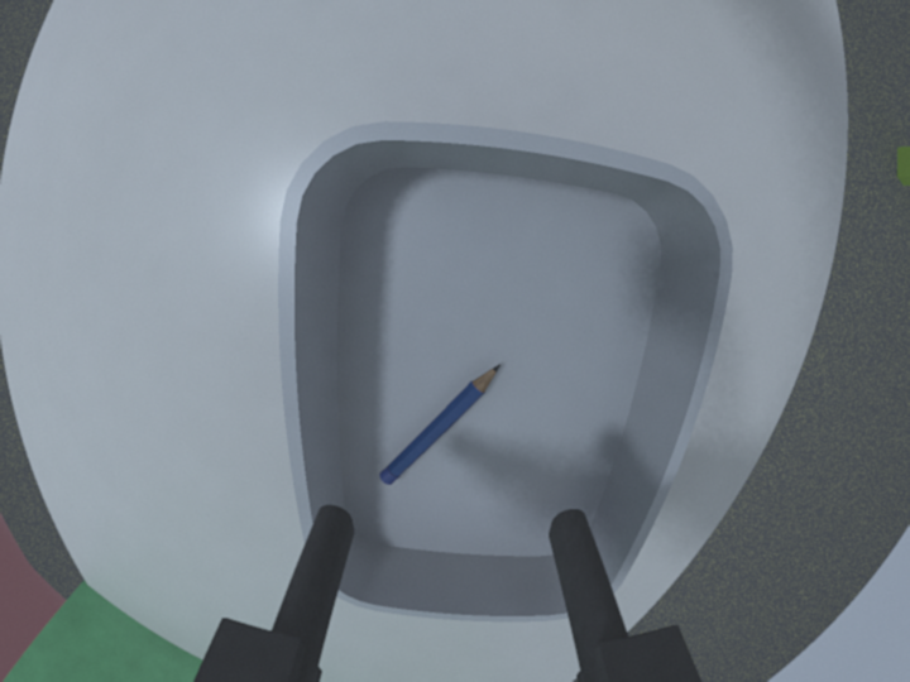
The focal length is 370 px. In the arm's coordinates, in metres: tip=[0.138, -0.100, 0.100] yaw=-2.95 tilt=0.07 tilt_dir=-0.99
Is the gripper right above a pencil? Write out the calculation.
Pencil: at (437, 426)
Spot straight below the gripper: (457, 422)
Offset right in the image ≈ -0.010 m
Offset up in the image ≈ 0.002 m
Image right, in the arm's axes = (cos(yaw), sin(yaw)) = (cos(-2.95), sin(-2.95)) = (-0.982, -0.190)
Image up, in the arm's axes = (-sin(yaw), cos(yaw)) = (0.190, -0.982)
Move = offset right × image right + offset up × image up = -0.010 × (-0.982, -0.190) + 0.002 × (0.190, -0.982) = (0.010, 0.000) m
Goal = tip + move = (0.138, -0.100) + (0.010, 0.000) = (0.148, -0.100) m
Distance to move = √(0.010² + 0.000²) = 0.010 m
Lined up (within 0.02 m)? 0.010 < 0.02, so yes
